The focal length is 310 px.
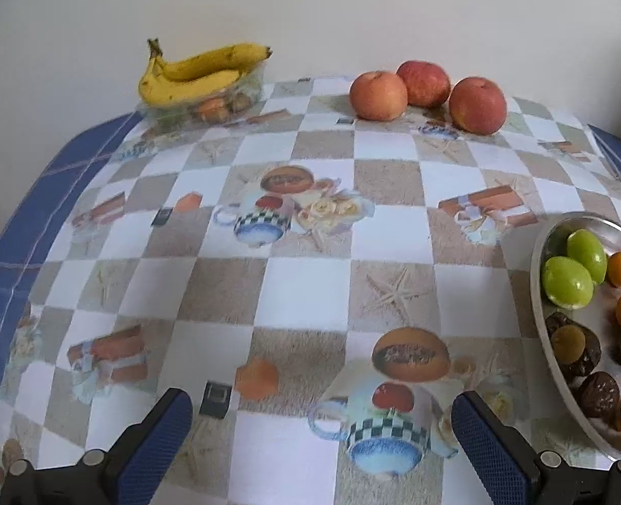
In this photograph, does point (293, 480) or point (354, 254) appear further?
point (354, 254)

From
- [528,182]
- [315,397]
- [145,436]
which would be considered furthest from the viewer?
[528,182]

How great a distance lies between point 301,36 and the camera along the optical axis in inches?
16.22

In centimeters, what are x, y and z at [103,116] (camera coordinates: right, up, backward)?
(-45.2, 31.8, -53.4)

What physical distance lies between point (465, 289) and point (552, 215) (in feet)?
0.481

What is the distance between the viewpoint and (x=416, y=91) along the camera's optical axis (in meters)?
0.363

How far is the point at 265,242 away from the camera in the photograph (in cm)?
26.2

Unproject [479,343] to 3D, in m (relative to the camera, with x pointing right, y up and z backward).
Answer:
(0.118, -0.060, -0.188)

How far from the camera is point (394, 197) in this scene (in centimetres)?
27.6

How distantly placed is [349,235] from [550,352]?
0.177 metres

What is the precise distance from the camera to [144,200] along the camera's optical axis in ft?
1.057

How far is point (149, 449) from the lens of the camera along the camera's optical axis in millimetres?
68

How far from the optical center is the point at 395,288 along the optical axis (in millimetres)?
223

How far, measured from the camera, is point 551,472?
46 millimetres

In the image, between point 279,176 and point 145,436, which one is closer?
point 145,436

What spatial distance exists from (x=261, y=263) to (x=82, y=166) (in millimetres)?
439

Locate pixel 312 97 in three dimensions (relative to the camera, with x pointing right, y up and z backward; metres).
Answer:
(0.002, 0.234, -0.428)

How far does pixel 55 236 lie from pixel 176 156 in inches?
7.87

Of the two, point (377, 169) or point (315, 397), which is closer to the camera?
point (315, 397)

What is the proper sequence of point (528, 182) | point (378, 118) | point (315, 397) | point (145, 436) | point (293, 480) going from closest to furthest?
1. point (145, 436)
2. point (293, 480)
3. point (315, 397)
4. point (528, 182)
5. point (378, 118)

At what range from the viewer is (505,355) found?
18.0 cm

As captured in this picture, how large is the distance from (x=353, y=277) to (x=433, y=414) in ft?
0.372

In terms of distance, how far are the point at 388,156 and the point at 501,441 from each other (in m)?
0.288
